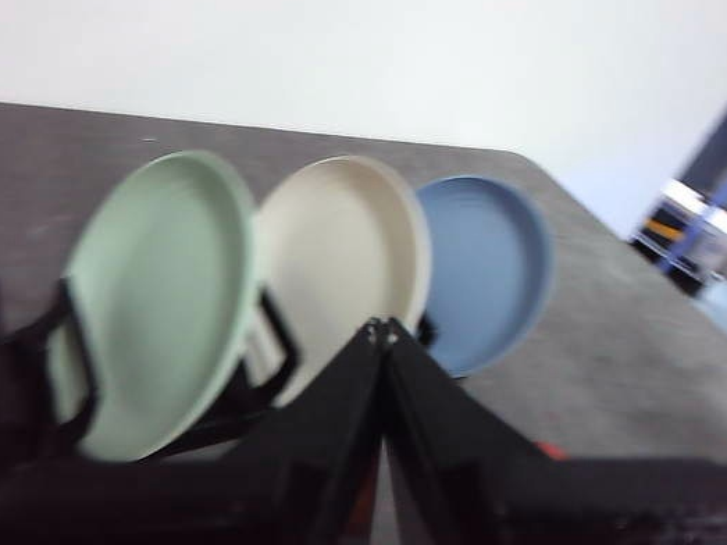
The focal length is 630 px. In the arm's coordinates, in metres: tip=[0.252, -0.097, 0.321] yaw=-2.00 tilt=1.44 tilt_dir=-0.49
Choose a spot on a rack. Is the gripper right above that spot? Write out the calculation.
Rack: at (25, 377)
Where the gripper would land: below the image
Offset right in the image ≈ -0.141 m
Offset up in the image ≈ 0.215 m
Image right, in the arm's axes = (cos(yaw), sin(yaw)) = (cos(-2.00), sin(-2.00)) = (-0.416, -0.909)
Image up, in the arm's axes = (-sin(yaw), cos(yaw)) = (0.909, -0.416)
Move = offset right · image right + offset up · image up = -0.141 · (-0.416, -0.909) + 0.215 · (0.909, -0.416) = (0.254, 0.039) m
Target = tip + move = (0.252, -0.097) + (0.254, 0.039) = (0.506, -0.058) m
Distance to move = √(0.254² + 0.039²) = 0.257 m
Lined up (within 0.02 m)? 0.257 ≥ 0.02, so no
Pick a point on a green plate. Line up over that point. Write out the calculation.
Green plate: at (156, 294)
Where the gripper would land: below the image
Offset right in the image ≈ -0.080 m
Offset up in the image ≈ 0.254 m
Image right, in the arm's axes = (cos(yaw), sin(yaw)) = (cos(-2.00), sin(-2.00)) = (-0.416, -0.909)
Image up, in the arm's axes = (-sin(yaw), cos(yaw)) = (0.909, -0.416)
Move = offset right · image right + offset up · image up = -0.080 · (-0.416, -0.909) + 0.254 · (0.909, -0.416) = (0.264, -0.033) m
Target = tip + move = (0.252, -0.097) + (0.264, -0.033) = (0.516, -0.130) m
Distance to move = √(0.264² + (-0.033)²) = 0.266 m
Lined up before moving (within 0.02 m)? 0.266 ≥ 0.02, so no
